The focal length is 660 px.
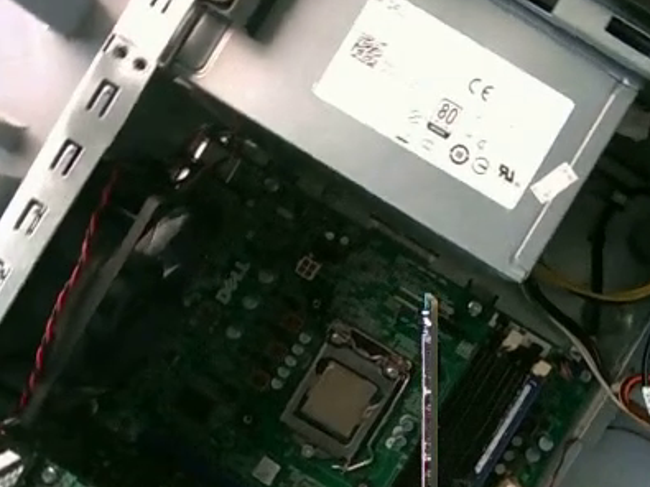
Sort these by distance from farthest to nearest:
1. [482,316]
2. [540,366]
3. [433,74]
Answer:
1. [482,316]
2. [540,366]
3. [433,74]

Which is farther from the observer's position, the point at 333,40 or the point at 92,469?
the point at 92,469

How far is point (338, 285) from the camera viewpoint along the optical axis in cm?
36.2

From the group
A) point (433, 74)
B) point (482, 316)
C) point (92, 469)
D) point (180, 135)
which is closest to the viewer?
point (433, 74)

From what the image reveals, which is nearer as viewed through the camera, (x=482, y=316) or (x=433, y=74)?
(x=433, y=74)

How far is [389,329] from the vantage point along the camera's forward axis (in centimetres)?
36.0

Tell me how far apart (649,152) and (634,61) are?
0.386 ft

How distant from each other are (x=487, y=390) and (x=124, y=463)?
0.191 m

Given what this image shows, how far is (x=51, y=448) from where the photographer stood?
311 mm

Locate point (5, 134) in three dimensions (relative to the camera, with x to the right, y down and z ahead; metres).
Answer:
(-0.176, -0.060, 0.380)

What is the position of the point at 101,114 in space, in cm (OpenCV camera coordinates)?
(-7.0, -4.1, 21.4)

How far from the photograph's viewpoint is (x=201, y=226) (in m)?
0.305

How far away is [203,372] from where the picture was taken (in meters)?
0.368

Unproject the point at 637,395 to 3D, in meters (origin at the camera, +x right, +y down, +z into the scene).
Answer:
(0.163, 0.079, 0.322)

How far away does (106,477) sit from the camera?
0.307m

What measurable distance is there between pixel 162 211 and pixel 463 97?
11.1 cm

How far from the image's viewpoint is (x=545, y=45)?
21.5cm

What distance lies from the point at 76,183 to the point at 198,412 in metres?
0.190

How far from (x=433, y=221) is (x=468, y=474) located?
7.15 inches

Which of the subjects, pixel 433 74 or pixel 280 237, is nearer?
pixel 433 74

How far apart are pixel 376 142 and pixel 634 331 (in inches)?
8.87

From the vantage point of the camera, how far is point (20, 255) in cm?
21.5

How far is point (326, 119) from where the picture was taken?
0.728ft
